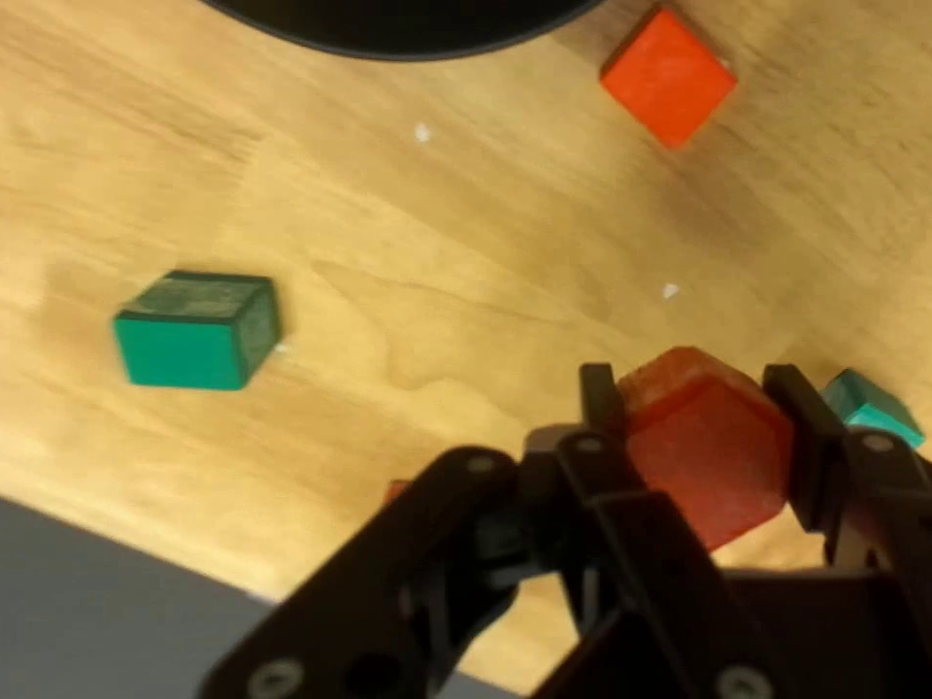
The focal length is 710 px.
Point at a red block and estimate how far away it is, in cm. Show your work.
Position in the image: (709, 433)
Edges: (642, 367), (774, 515)
Span in the image = sqrt((774 - 642)^2 + (515 - 367)^2) = 198 px
Actual span ≈ 4.6 cm
Depth = focal length * actual span / span in the image = 710 * 4.6 / 198 = 16.5 cm
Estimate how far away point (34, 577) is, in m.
0.38
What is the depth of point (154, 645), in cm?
40.1
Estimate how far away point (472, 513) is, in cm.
11.0
